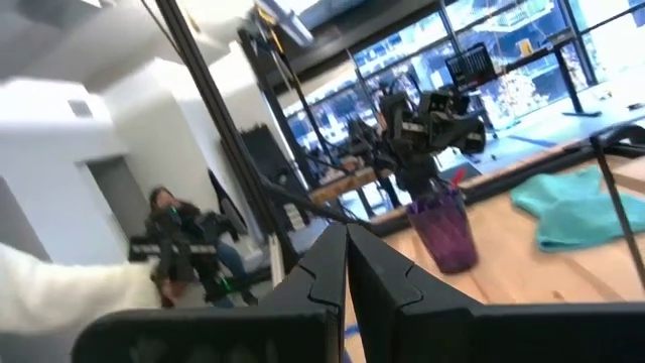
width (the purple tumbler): 2.8 in
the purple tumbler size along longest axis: 5.0 in
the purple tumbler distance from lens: 18.9 in
